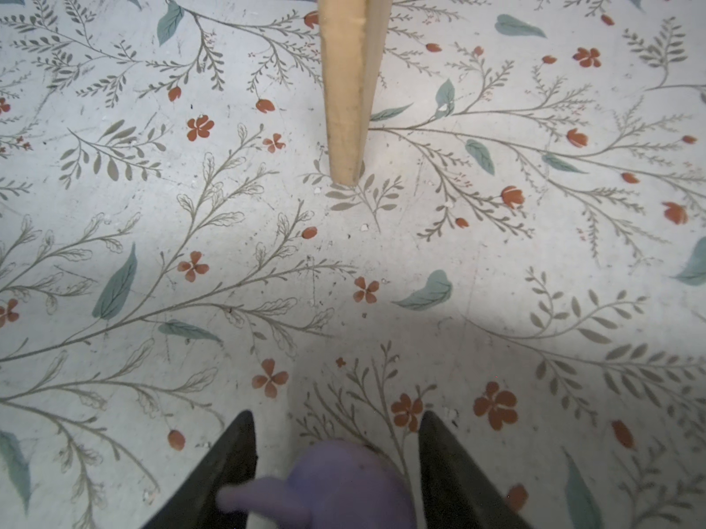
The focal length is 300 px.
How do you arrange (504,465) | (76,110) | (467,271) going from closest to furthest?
(504,465)
(467,271)
(76,110)

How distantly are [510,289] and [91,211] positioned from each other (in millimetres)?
211

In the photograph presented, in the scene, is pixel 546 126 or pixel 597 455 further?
pixel 546 126

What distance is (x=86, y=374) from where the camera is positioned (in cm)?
12.3

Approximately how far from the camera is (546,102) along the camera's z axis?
17.4 cm

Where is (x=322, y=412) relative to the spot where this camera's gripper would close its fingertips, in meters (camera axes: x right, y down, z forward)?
(-0.007, 0.008, 0.026)

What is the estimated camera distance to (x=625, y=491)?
0.12 m

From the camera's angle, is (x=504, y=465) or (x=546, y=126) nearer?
(x=504, y=465)

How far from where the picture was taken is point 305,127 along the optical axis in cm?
16.6

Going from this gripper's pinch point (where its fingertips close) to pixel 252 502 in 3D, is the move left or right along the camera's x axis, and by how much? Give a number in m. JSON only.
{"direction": "left", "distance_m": 0.017}

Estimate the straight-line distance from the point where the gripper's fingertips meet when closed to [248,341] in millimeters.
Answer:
55

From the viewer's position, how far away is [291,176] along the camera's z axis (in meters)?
0.15

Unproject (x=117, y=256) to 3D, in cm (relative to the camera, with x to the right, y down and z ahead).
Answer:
(-11.6, -0.4, 14.0)

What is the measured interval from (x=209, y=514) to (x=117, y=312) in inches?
4.34

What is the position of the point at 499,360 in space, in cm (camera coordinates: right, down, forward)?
(6.2, 3.8, 13.0)

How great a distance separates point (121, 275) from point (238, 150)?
0.272 feet

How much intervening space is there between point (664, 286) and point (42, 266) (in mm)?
293

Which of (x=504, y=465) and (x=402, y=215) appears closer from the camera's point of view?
(x=504, y=465)

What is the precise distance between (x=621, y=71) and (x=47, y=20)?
0.37 meters

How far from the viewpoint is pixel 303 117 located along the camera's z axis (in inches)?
6.61

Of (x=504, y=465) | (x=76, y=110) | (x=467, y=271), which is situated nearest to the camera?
(x=504, y=465)

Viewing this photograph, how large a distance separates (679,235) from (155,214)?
257mm

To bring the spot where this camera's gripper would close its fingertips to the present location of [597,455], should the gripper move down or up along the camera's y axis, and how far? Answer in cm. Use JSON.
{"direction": "down", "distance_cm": 2.0}

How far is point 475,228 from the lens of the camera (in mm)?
149

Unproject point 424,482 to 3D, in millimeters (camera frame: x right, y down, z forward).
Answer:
(22, 64, 96)

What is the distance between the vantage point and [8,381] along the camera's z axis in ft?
0.40

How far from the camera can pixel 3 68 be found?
6.91 inches
